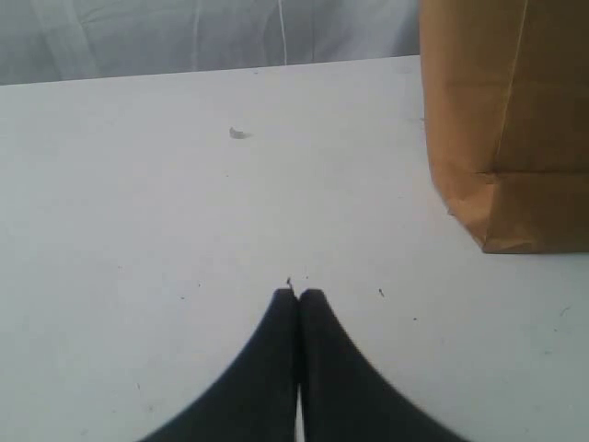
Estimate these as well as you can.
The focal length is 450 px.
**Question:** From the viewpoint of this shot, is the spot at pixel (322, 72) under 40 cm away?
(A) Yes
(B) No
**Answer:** (B) No

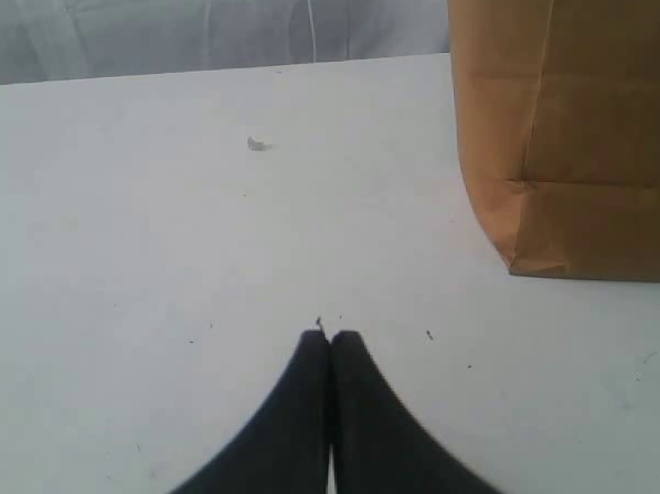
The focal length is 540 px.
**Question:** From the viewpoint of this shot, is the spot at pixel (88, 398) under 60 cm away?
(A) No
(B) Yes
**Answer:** (B) Yes

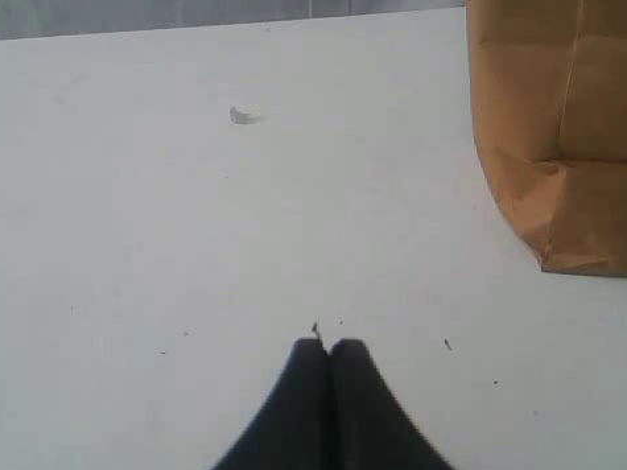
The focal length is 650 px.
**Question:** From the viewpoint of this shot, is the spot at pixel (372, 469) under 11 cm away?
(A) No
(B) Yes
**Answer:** (B) Yes

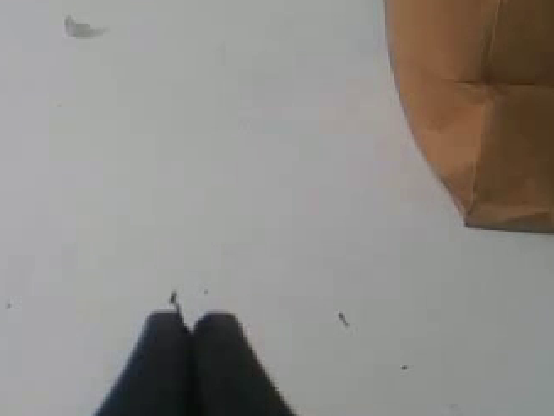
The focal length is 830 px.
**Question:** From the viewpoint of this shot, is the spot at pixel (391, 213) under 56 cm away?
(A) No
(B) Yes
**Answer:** (B) Yes

